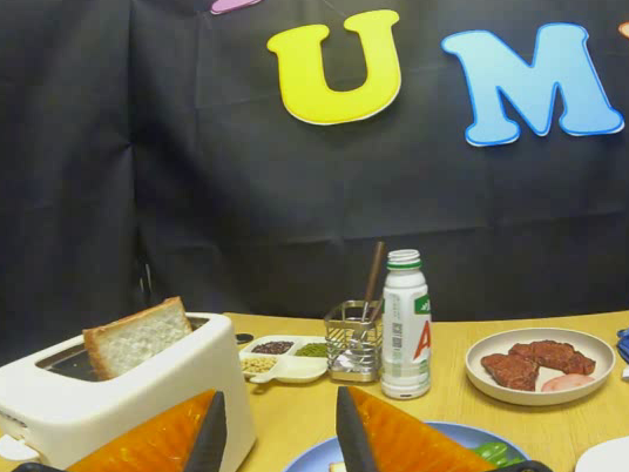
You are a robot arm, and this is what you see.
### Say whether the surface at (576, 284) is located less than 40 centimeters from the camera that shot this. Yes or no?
No

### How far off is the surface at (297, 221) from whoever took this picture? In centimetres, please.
Roughly 78.9 centimeters

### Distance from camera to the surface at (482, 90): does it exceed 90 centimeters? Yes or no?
No

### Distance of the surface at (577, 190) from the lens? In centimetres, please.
Roughly 59.9 centimeters

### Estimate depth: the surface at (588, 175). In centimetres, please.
Roughly 58.7 centimeters

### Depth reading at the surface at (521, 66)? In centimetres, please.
Roughly 61.1 centimeters

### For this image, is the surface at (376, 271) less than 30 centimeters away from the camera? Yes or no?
No

